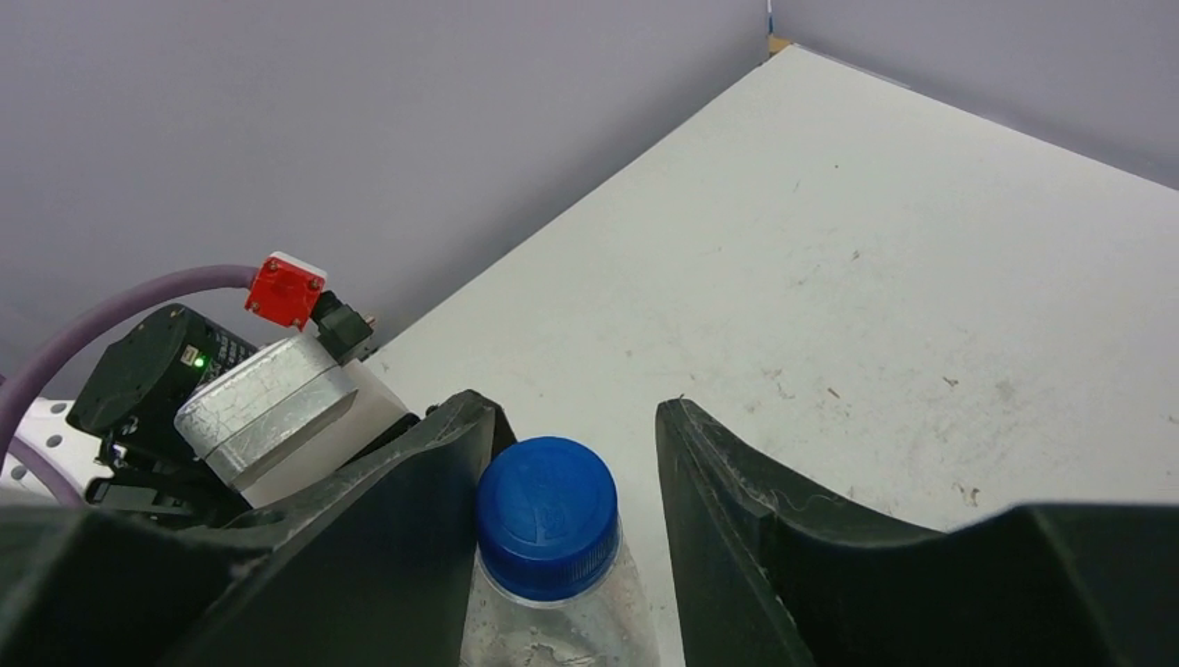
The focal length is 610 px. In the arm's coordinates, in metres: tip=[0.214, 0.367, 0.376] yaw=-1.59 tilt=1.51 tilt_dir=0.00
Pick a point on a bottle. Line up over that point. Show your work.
Bottle: pixel (547, 538)
Going straight down, the gripper lands at: (734, 646)
Gap right in the picture: about 0.000 m
Gap up in the picture: about -0.037 m (measured parallel to the ground, though from here the point appears above the landing spot)
Picture right, in the arm's axes = (cos(yaw), sin(yaw)) = (cos(-1.59), sin(-1.59)) = (-0.019, -1.000)
Picture up, in the arm's axes = (-sin(yaw), cos(yaw)) = (1.000, -0.019)
Move = gap right * picture right + gap up * picture up = 0.000 * (-0.019, -1.000) + (-0.037) * (1.000, -0.019) = (-0.037, 0.001) m
New position = tip + move = (0.214, 0.367) + (-0.037, 0.001) = (0.177, 0.368) m
Distance to move = sqrt((-0.037)^2 + 0.001^2) = 0.037 m
Lined up already (within 0.02 m)? 0.037 >= 0.02, so no
